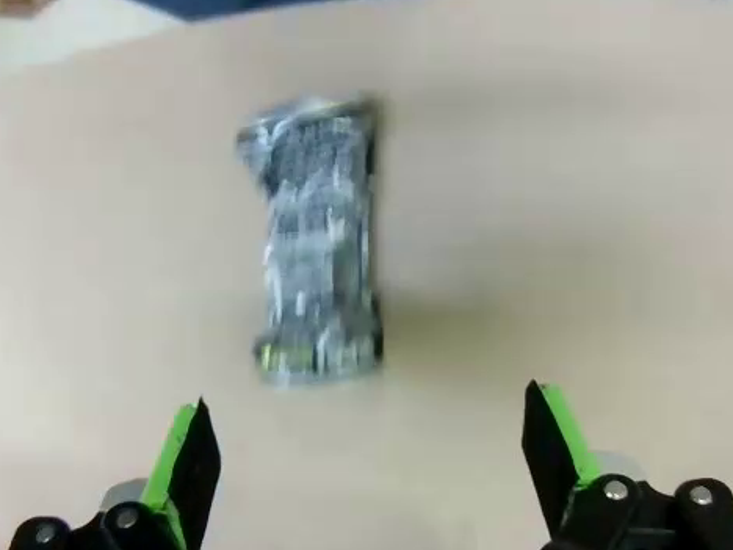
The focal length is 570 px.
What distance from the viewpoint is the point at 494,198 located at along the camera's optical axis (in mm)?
230

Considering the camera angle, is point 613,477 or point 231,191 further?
point 231,191

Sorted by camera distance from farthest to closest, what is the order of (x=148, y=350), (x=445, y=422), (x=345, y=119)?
(x=148, y=350) > (x=445, y=422) > (x=345, y=119)

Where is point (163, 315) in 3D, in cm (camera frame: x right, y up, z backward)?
(-10.1, -2.0, -27.1)

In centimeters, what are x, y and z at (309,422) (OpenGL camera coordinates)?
(-2.7, -6.9, -26.0)

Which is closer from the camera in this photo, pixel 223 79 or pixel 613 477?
pixel 613 477

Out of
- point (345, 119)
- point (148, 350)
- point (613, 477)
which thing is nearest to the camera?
point (613, 477)

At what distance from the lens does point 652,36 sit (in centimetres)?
20.6

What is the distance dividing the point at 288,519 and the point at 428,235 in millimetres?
158

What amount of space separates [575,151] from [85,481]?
320 millimetres

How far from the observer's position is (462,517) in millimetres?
250

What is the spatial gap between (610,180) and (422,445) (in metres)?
0.14

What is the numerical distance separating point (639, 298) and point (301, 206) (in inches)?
5.67

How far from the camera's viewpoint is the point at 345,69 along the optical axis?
0.777 feet

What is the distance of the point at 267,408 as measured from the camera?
26.4 cm

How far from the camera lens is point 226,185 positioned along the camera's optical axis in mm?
255

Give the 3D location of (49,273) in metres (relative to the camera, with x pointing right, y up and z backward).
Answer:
(-0.177, 0.001, -0.285)

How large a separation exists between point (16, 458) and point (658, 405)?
0.38 meters

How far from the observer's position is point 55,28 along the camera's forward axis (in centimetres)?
127.4

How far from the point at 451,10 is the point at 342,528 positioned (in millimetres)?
247

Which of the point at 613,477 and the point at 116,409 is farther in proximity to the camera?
the point at 116,409

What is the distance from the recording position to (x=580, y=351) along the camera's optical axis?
0.753ft

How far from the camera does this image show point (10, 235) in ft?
0.95
